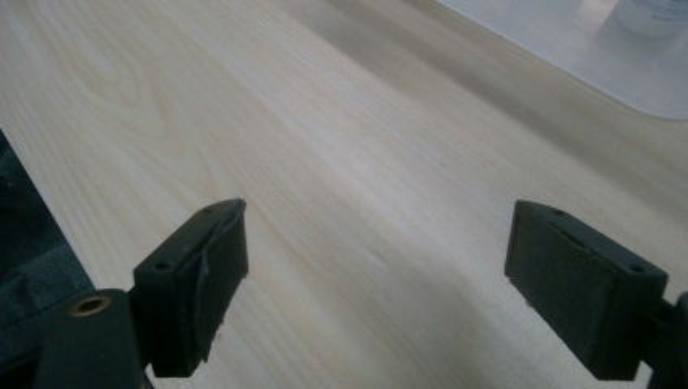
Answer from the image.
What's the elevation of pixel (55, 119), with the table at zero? ~0 millimetres
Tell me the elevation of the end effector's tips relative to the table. ~30 millimetres
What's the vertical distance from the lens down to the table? ~137 millimetres
